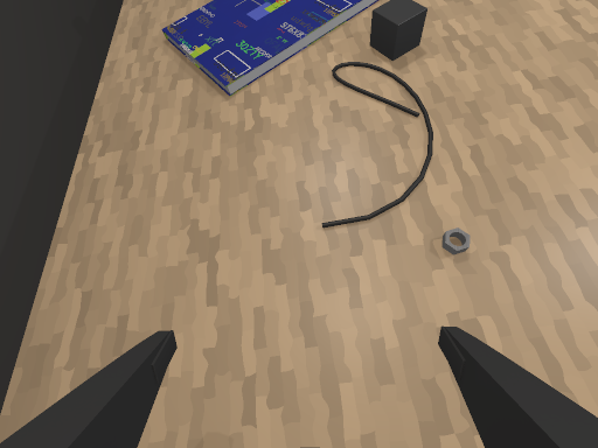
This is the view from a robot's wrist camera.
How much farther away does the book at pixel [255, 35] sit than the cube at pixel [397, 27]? ~6.3 cm
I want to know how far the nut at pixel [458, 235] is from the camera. ~21.8 cm
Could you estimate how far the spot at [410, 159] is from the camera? ~25.9 cm
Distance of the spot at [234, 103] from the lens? ~32.2 cm
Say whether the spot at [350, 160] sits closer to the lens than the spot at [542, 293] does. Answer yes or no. no
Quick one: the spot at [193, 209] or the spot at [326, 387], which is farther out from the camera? the spot at [193, 209]
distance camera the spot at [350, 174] ~26.0 cm
